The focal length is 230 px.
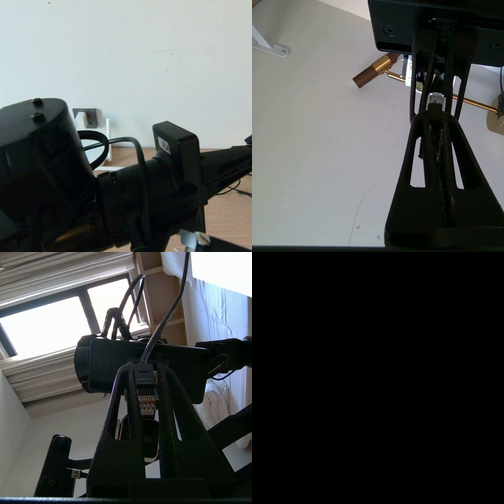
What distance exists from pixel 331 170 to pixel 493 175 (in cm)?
42.5

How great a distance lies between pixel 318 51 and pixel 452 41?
2.075ft

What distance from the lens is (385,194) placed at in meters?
0.535

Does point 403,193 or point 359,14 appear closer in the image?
point 403,193

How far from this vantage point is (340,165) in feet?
1.845

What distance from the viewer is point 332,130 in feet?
1.988

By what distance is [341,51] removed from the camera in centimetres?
73.5

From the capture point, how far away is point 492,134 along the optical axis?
65.4cm

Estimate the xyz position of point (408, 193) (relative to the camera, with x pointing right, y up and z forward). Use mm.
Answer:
(11, -24, 79)

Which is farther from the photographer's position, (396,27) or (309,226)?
(309,226)

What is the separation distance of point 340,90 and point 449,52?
534 mm

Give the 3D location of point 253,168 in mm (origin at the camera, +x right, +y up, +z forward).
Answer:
(-267, -92, 540)

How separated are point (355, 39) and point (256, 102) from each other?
1.159 feet

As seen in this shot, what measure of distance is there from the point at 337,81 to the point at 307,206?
0.345 metres

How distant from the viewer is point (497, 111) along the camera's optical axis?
1.969 ft

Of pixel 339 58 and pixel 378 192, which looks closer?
pixel 378 192

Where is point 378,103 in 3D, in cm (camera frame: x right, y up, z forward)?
(0.3, 6.3, 66.4)

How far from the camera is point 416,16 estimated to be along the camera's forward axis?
16.5 cm

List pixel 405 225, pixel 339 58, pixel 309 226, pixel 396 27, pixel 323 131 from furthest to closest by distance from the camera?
1. pixel 339 58
2. pixel 323 131
3. pixel 309 226
4. pixel 396 27
5. pixel 405 225

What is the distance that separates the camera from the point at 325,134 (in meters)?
0.598

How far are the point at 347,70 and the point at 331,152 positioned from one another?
10.34 inches

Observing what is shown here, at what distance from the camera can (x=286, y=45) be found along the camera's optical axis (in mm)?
719

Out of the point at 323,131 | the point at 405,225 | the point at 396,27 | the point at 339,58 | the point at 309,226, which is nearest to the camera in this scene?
the point at 405,225
